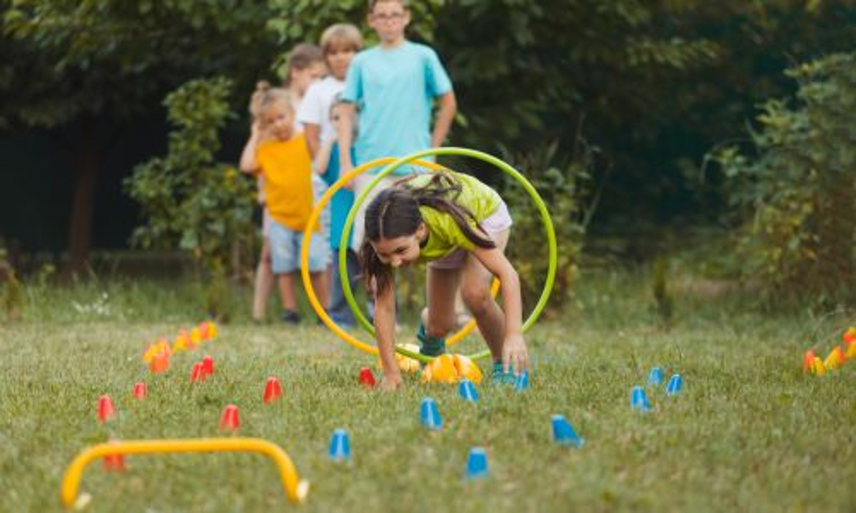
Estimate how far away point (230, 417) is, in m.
8.578
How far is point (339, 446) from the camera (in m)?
7.625
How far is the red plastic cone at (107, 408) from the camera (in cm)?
911.7
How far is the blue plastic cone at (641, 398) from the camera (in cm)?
927.3
